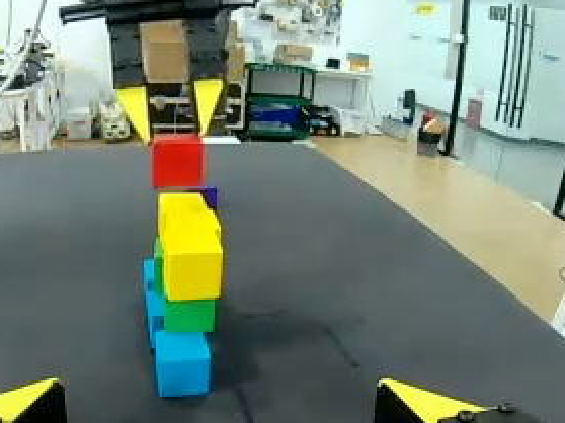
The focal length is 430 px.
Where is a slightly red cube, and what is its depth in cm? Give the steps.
Position in the image: (175, 154)
Edges: (152, 161), (203, 161)
Apparent size = 203 - 152 = 51 px
True size ≈ 3.1 cm
Depth = focal length * true size / apparent size = 430 * 3.1 / 51 = 26.1 cm
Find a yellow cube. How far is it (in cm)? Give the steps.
Position in the image: (193, 249)
Edges: (165, 257), (221, 257)
Apparent size = 221 - 165 = 56 px
True size ≈ 3.0 cm
Depth = focal length * true size / apparent size = 430 * 3.0 / 56 = 23.0 cm
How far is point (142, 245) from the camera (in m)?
0.417
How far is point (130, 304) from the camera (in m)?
0.328
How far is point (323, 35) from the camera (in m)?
4.307
